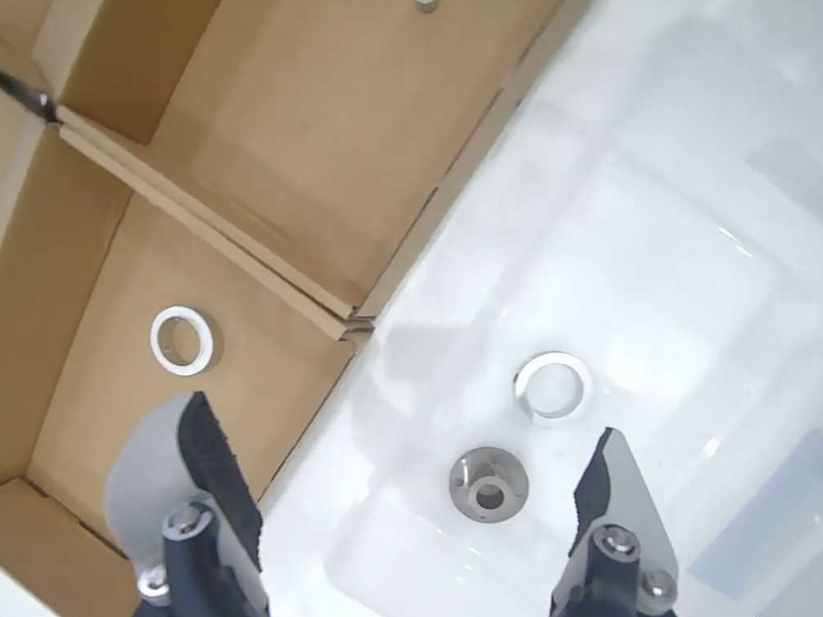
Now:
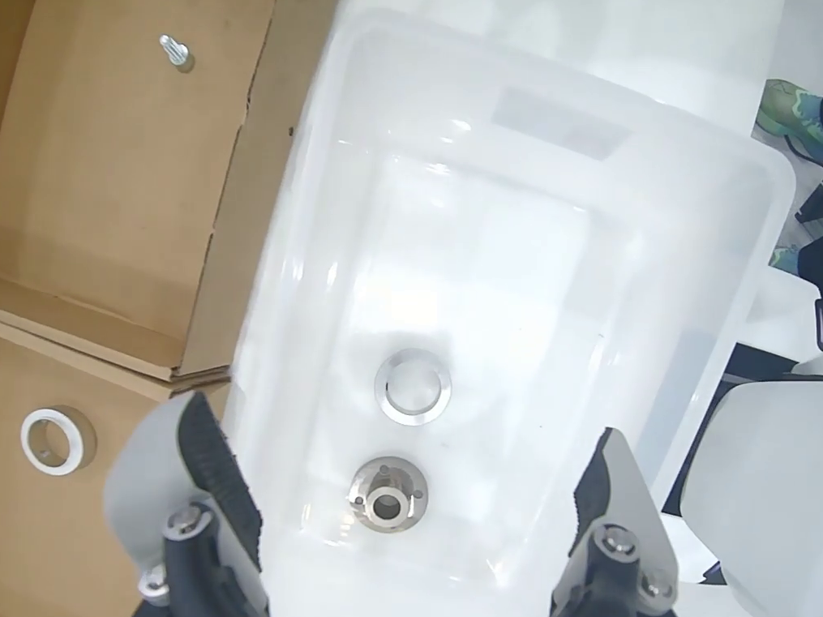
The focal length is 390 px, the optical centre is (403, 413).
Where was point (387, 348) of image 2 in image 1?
[536, 345]
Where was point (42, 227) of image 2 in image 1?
[232, 127]
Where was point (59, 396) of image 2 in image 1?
[202, 301]
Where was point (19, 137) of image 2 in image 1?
[234, 28]
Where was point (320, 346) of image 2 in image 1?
[470, 325]
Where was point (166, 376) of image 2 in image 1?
[344, 313]
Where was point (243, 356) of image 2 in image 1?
[390, 313]
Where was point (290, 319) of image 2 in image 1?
[450, 289]
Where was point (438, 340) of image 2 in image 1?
[587, 352]
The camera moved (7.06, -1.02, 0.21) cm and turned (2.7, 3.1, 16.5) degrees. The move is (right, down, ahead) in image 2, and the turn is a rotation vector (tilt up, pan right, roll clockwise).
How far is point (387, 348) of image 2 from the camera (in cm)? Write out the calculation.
In image 1: (536, 345)
Lens distortion: small
Corrected for the turn = (536, 345) rotated by (-2.7, -3.1, -16.5) degrees = (491, 333)
Disparity in x = 491 − 387 = 104 px
Pixels from centre = 491 − 403 = 88 px
Depth = (focal length × move right − pixels from centre × move ahead) / disparity = (390 × 7.06 − 88 × 0.21) / 104 = (2753.4 − 18.48) / 104 = 2734.92 / 104 = 26.3 cm
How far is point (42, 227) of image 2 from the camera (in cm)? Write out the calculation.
In image 1: (232, 127)
Lens distortion: too large to triangulate
Depth by eye ≈ 24.6 cm
